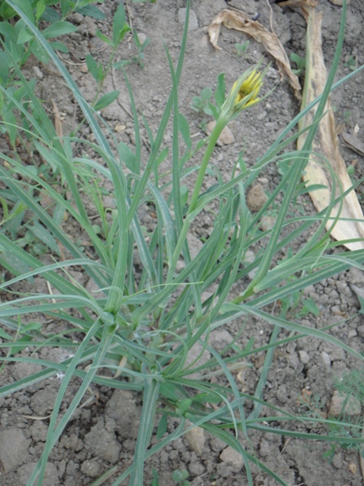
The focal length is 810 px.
sensor-to-small stone near [196, 439] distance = 70cm.
the yellow flower near [243, 93] end-to-end length = 4cm.
the pebble near [344, 405] long side = 3cm.
